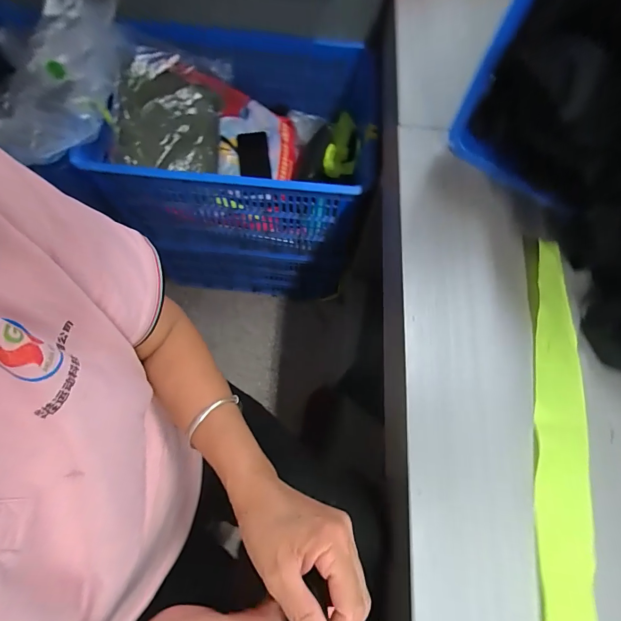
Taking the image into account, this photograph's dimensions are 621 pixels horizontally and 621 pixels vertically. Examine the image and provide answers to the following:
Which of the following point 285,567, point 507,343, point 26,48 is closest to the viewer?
point 285,567

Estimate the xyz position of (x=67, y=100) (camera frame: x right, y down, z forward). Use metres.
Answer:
(-0.459, -0.397, 0.695)

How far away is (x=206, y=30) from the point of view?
0.827m

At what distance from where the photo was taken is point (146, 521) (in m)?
0.345

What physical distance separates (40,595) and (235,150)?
3.091 ft

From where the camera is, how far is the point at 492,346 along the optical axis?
57.9 cm

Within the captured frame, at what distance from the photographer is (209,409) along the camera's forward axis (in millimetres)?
345

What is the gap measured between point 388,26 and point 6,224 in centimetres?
80.6

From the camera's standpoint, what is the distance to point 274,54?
0.870 m

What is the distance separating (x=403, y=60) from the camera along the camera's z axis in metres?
0.805

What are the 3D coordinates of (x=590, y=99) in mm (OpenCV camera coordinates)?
(287, -217, 377)

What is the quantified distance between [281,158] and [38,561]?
35.96 inches

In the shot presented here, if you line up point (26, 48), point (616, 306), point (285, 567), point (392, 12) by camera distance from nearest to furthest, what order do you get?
point (285, 567), point (616, 306), point (392, 12), point (26, 48)

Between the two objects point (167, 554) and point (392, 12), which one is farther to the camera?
point (392, 12)

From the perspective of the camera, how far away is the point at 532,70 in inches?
15.36

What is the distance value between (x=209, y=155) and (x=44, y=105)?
31.7cm

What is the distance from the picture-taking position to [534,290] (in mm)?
511

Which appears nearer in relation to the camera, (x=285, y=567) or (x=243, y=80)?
(x=285, y=567)

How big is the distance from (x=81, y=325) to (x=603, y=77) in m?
0.523

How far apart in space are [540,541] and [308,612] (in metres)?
0.318

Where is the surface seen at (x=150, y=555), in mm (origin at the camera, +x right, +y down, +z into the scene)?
(-162, 248, 373)

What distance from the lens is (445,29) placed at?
2.476 ft

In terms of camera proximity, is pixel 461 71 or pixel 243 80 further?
pixel 243 80
